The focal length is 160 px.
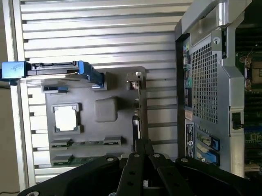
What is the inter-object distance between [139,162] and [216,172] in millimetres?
44

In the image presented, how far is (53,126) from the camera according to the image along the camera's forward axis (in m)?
0.348

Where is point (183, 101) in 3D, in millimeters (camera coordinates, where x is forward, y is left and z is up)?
(337, -111, -2)

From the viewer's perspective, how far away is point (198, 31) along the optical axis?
262 mm

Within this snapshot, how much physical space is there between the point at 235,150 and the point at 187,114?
0.454 feet

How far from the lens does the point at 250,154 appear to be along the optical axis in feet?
1.109

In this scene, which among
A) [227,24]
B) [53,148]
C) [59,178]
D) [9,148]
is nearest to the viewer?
[59,178]

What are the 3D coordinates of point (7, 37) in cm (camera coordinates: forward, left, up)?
(34.6, 26.8, 13.5)

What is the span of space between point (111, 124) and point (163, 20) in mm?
253

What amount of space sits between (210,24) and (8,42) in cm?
39.6

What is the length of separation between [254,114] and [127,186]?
0.370m

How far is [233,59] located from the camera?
0.196 metres

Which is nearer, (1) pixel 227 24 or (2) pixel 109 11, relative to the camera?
(1) pixel 227 24

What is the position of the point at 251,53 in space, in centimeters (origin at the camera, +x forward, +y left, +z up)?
(32.9, -25.0, 9.6)

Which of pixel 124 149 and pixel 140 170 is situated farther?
pixel 124 149

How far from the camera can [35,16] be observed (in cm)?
34.9

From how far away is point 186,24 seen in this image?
0.268 m

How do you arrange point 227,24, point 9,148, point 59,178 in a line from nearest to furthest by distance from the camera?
1. point 59,178
2. point 227,24
3. point 9,148

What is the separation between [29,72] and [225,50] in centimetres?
24.3

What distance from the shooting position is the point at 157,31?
0.349 metres

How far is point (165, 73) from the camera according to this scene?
353 mm

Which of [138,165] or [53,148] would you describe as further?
[53,148]

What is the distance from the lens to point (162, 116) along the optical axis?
35.8cm
